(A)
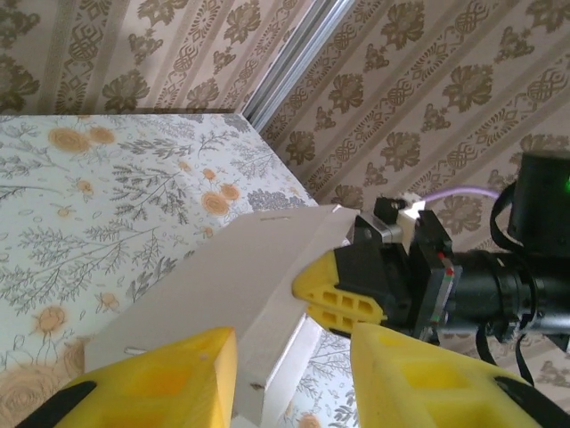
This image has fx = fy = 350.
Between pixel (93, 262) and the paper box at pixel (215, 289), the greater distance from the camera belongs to pixel (93, 262).
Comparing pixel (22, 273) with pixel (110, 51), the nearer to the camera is pixel (22, 273).
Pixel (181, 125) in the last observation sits 21.0 inches from the camera.
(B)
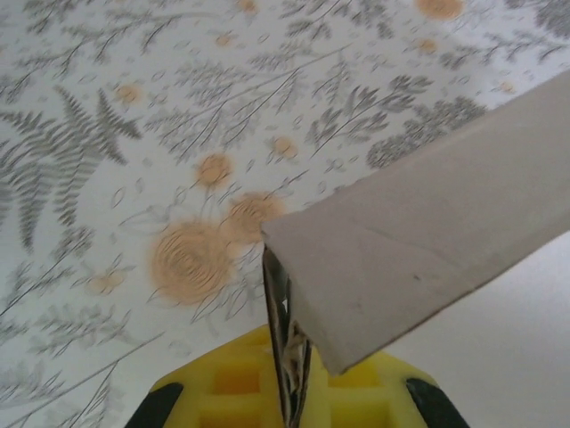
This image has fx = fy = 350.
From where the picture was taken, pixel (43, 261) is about 7.1 inches away.
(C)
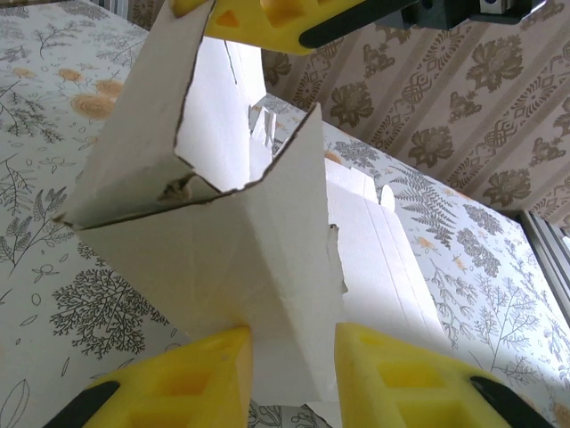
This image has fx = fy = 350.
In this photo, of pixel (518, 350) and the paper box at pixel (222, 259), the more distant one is pixel (518, 350).
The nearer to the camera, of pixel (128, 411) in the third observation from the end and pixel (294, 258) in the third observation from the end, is pixel (128, 411) in the third observation from the end.
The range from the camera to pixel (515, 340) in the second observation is 7.2 inches.
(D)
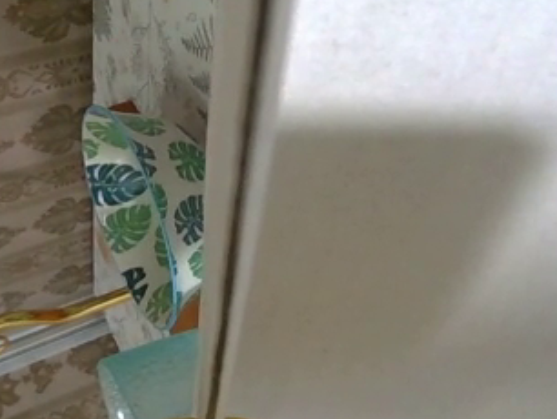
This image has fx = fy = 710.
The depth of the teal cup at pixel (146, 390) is 11.2 inches.
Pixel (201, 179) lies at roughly 13.3 inches from the camera.
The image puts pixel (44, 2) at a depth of 19.0 inches.
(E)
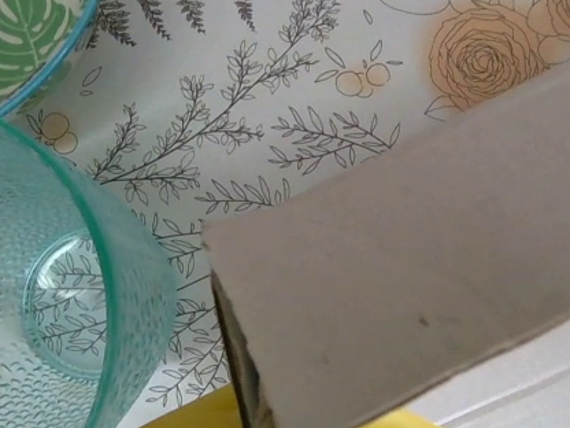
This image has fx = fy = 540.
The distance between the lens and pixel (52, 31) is 7.1 inches.
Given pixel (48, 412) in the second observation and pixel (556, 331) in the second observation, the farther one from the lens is pixel (556, 331) in the second observation.
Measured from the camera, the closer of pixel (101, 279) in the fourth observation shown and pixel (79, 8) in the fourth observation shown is pixel (79, 8) in the fourth observation shown.
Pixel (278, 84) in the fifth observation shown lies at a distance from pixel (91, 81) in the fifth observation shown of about 2.7 inches.
